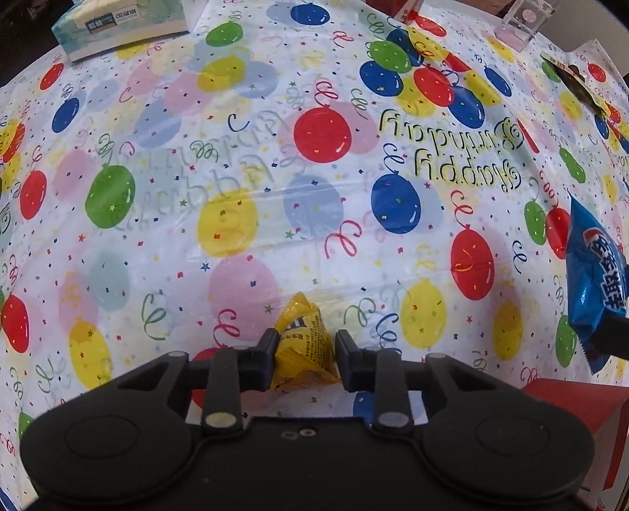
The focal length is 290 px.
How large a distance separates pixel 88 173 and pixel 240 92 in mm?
139

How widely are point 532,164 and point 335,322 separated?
23.5 centimetres

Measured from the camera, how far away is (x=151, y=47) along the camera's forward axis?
201 millimetres

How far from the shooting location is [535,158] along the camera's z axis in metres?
0.207

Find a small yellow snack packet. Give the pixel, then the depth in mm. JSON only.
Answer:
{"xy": [301, 334], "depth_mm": 143}

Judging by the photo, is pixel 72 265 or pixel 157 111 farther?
pixel 157 111

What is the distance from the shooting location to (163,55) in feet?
0.658

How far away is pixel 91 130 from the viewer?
7.15 inches

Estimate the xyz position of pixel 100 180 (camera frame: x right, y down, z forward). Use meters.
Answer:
(-0.160, -0.067, 0.176)

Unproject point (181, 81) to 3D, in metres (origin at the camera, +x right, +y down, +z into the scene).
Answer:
(-0.110, -0.159, 0.197)

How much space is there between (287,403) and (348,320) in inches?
2.52

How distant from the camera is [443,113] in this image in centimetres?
21.7

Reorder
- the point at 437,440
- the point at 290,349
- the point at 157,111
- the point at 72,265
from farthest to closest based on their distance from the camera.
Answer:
1. the point at 157,111
2. the point at 72,265
3. the point at 290,349
4. the point at 437,440

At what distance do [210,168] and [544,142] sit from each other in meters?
0.349

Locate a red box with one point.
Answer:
(570, 405)

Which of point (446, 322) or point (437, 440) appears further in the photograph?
point (446, 322)

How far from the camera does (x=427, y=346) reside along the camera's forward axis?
0.180m

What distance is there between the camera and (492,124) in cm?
21.6

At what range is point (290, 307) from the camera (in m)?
0.165
